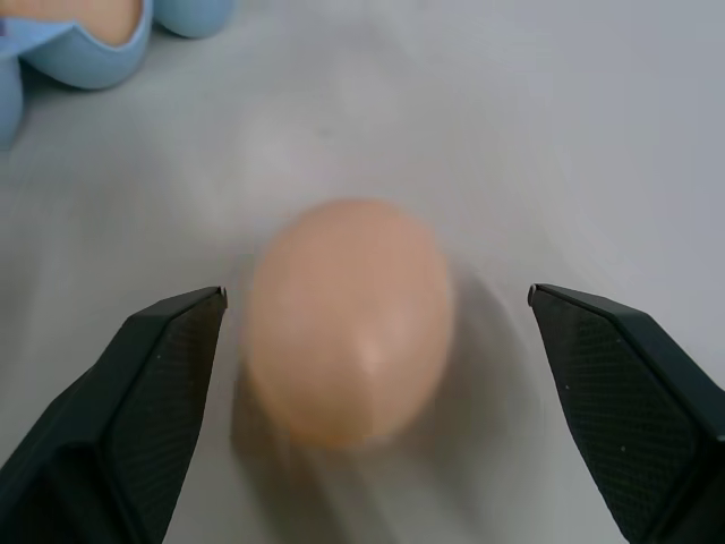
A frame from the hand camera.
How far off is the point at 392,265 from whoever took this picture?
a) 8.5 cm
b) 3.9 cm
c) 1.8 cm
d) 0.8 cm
a)
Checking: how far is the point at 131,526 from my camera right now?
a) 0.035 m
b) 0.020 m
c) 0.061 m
c)
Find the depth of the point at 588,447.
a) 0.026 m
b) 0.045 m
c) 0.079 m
c)
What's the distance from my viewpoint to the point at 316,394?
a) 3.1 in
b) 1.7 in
a)
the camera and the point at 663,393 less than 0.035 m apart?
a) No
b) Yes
a)
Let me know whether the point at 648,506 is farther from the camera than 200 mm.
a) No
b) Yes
a)
